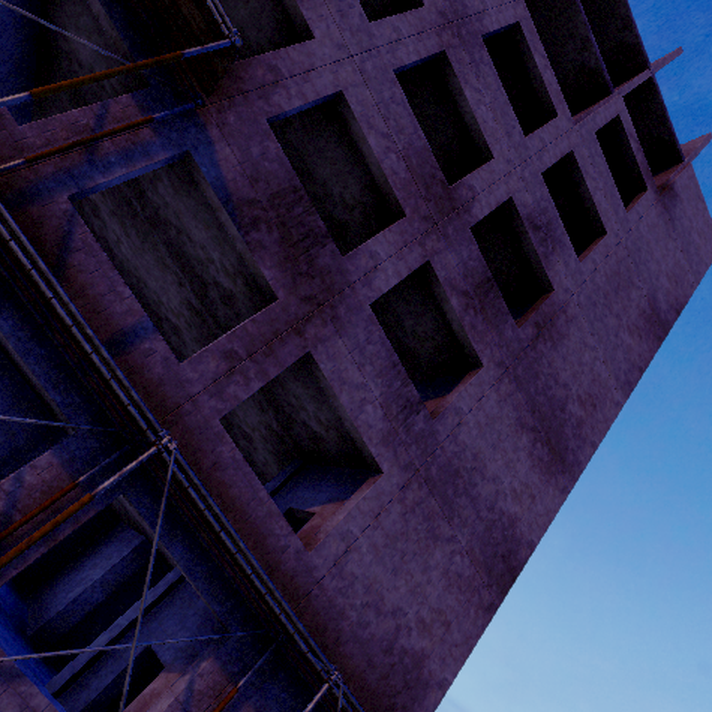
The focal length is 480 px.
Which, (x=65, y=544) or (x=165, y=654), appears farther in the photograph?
(x=65, y=544)

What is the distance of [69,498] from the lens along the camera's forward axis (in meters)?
6.16

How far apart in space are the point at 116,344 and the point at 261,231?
3.31m

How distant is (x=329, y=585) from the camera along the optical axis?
846 centimetres

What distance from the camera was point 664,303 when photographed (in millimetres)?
18534

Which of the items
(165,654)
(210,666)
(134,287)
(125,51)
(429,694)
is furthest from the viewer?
(134,287)

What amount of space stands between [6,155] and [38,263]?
2694 millimetres

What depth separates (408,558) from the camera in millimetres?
9676

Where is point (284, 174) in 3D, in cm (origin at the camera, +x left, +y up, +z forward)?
(139, 340, 912)

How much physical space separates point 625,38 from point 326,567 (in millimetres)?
23250

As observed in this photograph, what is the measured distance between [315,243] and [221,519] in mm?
5612

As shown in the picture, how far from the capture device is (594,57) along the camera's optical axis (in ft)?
59.9

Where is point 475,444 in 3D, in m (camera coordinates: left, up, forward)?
(-2.73, -2.07, 11.38)

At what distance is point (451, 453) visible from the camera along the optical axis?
1086cm

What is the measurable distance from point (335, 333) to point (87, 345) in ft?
16.4

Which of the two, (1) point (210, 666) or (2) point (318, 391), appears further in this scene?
(2) point (318, 391)

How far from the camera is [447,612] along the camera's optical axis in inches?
398

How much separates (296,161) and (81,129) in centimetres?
664

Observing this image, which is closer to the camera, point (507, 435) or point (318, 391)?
point (318, 391)

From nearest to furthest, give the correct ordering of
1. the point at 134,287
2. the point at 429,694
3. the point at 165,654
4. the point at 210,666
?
the point at 210,666 < the point at 165,654 < the point at 429,694 < the point at 134,287

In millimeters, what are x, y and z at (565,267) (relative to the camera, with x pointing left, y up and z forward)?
(-6020, 2534, 14792)

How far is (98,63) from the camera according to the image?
9177 mm

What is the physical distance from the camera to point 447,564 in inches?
406
